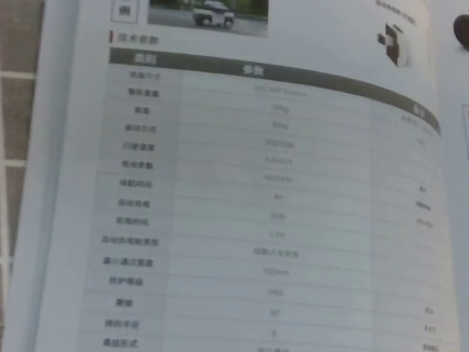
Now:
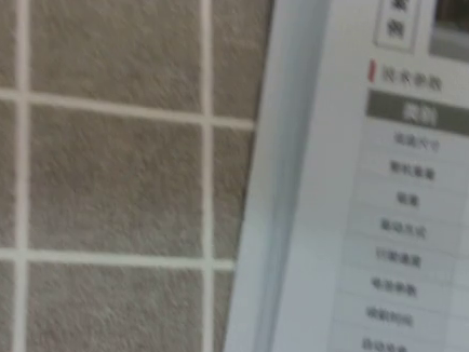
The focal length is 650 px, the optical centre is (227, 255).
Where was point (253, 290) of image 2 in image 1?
[38, 179]
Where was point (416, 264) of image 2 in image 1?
[151, 149]
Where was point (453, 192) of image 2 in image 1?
[171, 103]
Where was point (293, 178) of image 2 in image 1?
[63, 107]
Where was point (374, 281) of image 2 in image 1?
[123, 163]
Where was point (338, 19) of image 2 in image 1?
[85, 8]
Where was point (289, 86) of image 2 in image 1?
[56, 52]
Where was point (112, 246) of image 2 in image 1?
out of view
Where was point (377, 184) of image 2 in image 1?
[120, 103]
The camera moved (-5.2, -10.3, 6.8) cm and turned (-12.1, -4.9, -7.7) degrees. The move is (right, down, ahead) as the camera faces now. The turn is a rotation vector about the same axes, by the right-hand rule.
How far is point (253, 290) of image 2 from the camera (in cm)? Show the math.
In image 1: (38, 179)
Lens distortion: small
Without the rotation = (38, 179) rotated by (12.1, 4.9, 7.7) degrees = (110, 15)
Shift in y = 15 - 290 = -275 px
Pixels from centre = 15 - 255 = -240 px
Depth = (focal length · move down - pixels from centre · move ahead) / shift = (650 · (-10.3) - (-240) · 6.8) / (-275) = (-6695 - (-1632)) / (-275) = -5063 / (-275) = 18.4 cm
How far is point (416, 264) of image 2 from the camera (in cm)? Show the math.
In image 1: (151, 149)
Lens distortion: small
Without the rotation = (151, 149) rotated by (12.1, 4.9, 7.7) degrees = (229, -4)
Shift in y = -4 - 264 = -268 px
Pixels from centre = -4 - 255 = -259 px
Depth = (focal length · move down - pixels from centre · move ahead) / shift = (650 · (-10.3) - (-259) · 6.8) / (-268) = (-6695 - (-1761.2)) / (-268) = -4933.8 / (-268) = 18.4 cm
